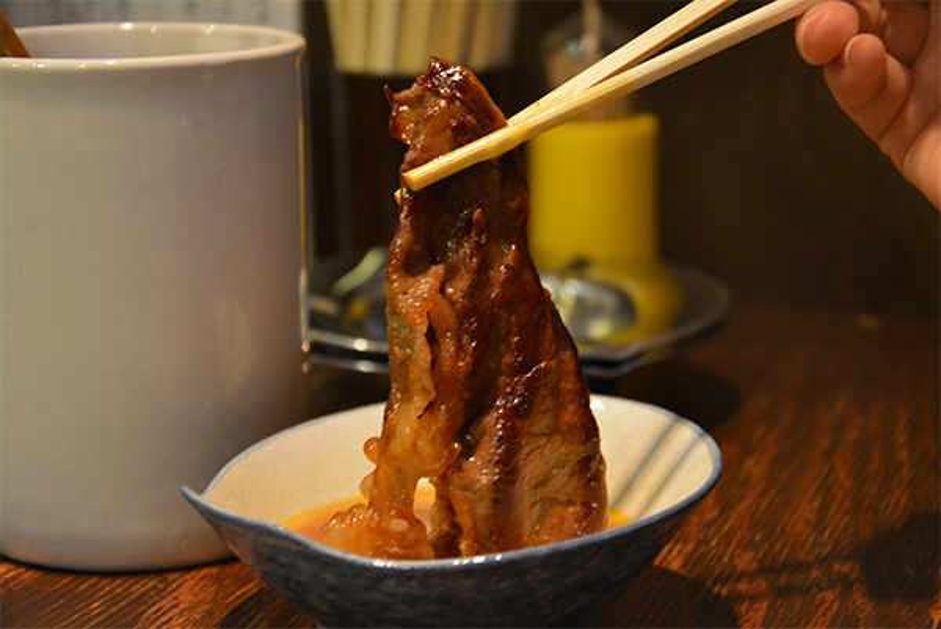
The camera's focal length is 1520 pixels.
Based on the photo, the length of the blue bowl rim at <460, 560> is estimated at 12.8 cm.
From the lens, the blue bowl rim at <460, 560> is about 35.5 cm away.
